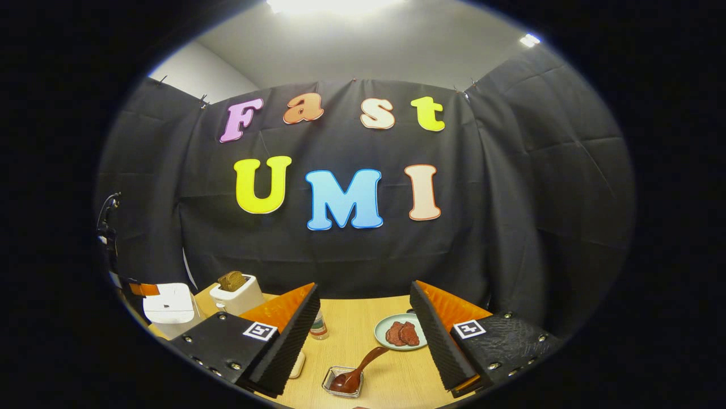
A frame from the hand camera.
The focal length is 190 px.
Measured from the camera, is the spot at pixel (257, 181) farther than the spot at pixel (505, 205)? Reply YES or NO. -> YES.
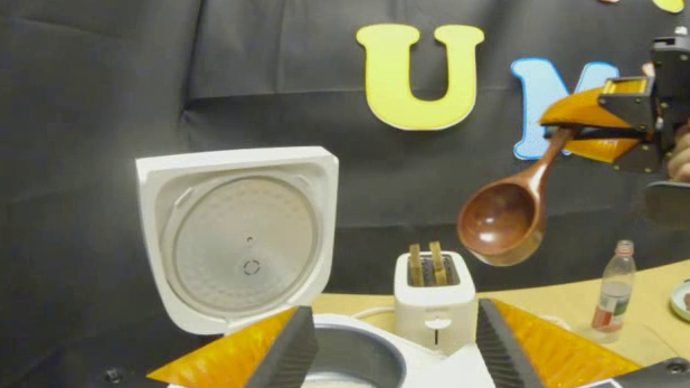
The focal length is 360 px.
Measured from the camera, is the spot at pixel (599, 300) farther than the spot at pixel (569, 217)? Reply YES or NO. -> NO.
